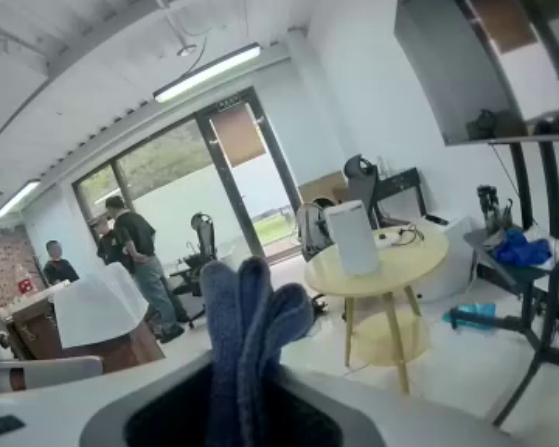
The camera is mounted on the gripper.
Question: what depth is pixel (207, 132) at
Answer: 3.26 m

Question: Tell me the distance from the viewpoint to pixel (308, 79).
Answer: 2.68 m

Question: how much further is pixel (274, 242) than the cloth @ (239, 365) from the cam
Answer: 3.51 m

